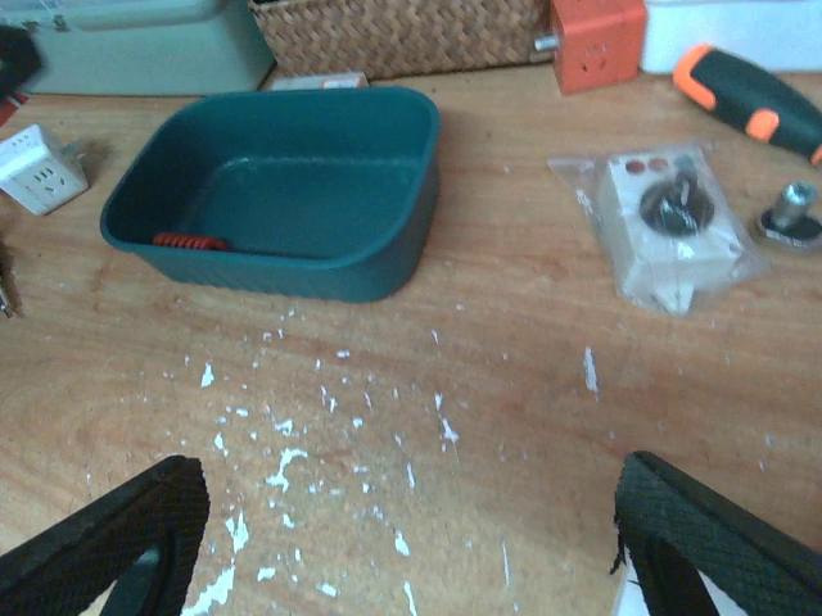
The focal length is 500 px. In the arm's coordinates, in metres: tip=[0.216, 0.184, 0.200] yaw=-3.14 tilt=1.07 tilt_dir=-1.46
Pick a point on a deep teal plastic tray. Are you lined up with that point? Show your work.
Deep teal plastic tray: pixel (315, 182)
Spot straight below the gripper: (492, 575)
Error right in the picture ~ -0.123 m
Error up in the picture ~ 0.295 m
Picture right, in the arm's axes = (cos(yaw), sin(yaw)) = (cos(-3.14), sin(-3.14)) = (-1.000, -0.002)
Picture up, in the arm's axes = (-sin(yaw), cos(yaw)) = (0.002, -1.000)
Move = error right * picture right + error up * picture up = -0.123 * (-1.000, -0.002) + 0.295 * (0.002, -1.000) = (0.124, -0.295) m
New position = tip + move = (0.216, 0.184) + (0.124, -0.295) = (0.340, -0.111) m
Distance to move = sqrt(0.124**2 + (-0.295)**2) = 0.320 m
Lined up (within 0.02 m)? 0.320 >= 0.02, so no
